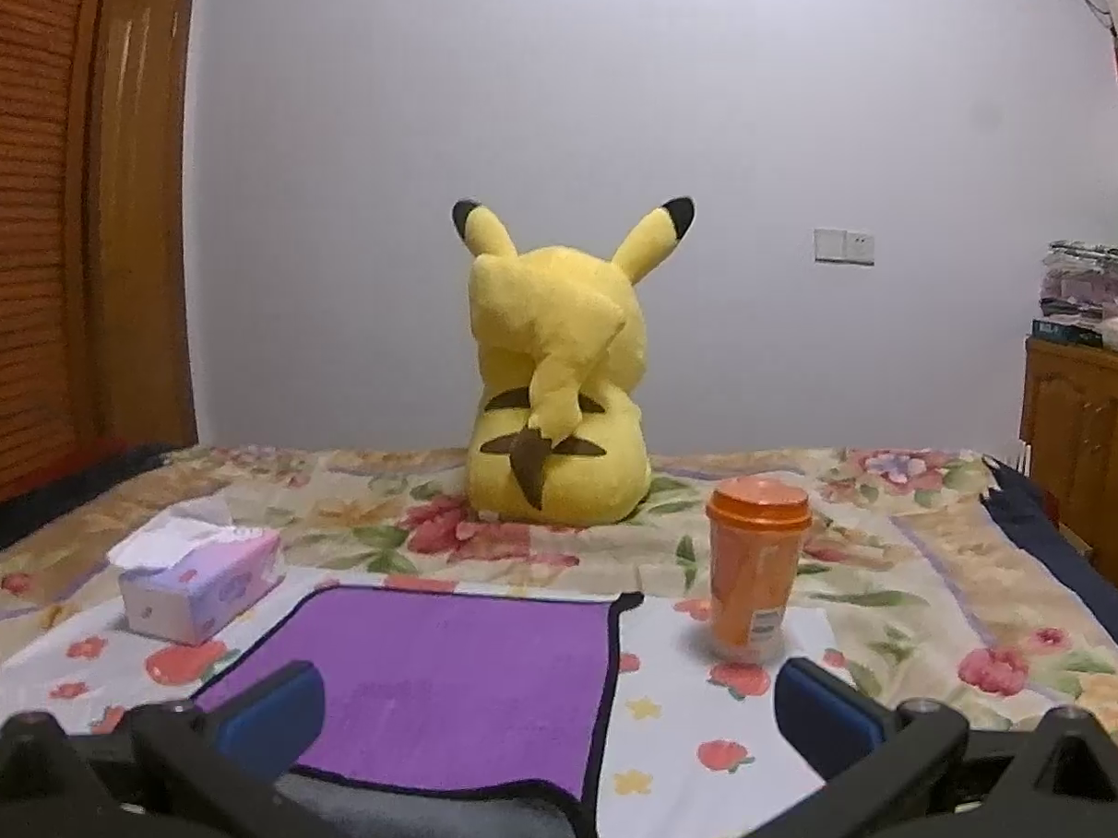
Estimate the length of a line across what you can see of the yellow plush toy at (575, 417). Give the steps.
Real size ≈ 35.3 cm
Opposite edges: (574, 249), (577, 525)
Size in pixels = √((577 − 574)² + (525 − 249)²) = 276 px
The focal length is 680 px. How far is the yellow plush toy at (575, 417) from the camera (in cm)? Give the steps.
Depth = focal length × real size / size in pixels = 680 × 35.3 / 276 = 87.0 cm
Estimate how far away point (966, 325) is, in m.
1.605
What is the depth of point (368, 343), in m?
1.879
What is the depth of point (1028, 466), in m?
1.540
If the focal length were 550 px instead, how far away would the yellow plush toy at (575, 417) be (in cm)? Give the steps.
Depth = focal length × real size / size in pixels = 550 × 35.3 / 276 = 70.3 cm
